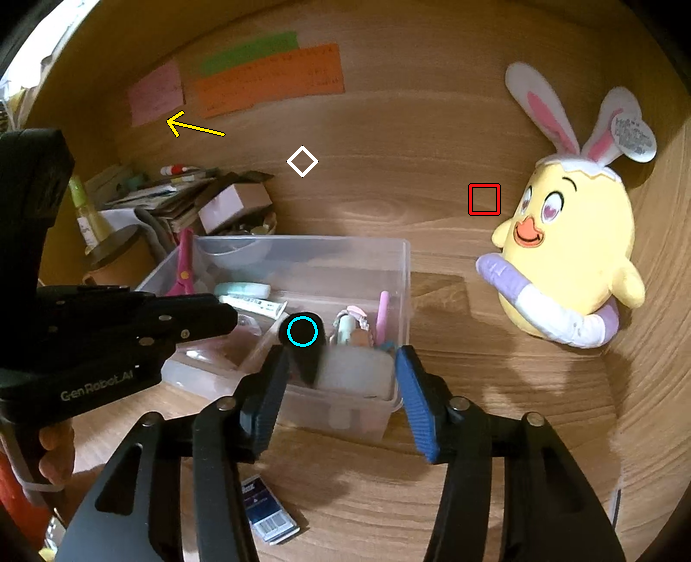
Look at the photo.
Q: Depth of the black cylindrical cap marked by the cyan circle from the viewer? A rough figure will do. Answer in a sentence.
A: The black cylindrical cap marked by the cyan circle sits 14 centimeters from the camera.
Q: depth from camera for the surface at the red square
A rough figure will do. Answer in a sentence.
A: The camera is separated from the surface at the red square by 28 centimeters.
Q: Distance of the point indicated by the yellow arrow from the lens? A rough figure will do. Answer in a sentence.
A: In this image, the depth of the point indicated by the yellow arrow is roughly 29 centimeters.
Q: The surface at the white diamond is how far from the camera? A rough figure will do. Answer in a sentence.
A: The z-distance from the camera to the surface at the white diamond is 31 centimeters.
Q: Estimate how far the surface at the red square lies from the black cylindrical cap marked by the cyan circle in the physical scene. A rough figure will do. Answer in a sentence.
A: A string stretched from the black cylindrical cap marked by the cyan circle to the surface at the red square would measure 27 centimeters.
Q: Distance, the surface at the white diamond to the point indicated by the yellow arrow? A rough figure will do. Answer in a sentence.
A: From the surface at the white diamond to the point indicated by the yellow arrow it is 25 centimeters.
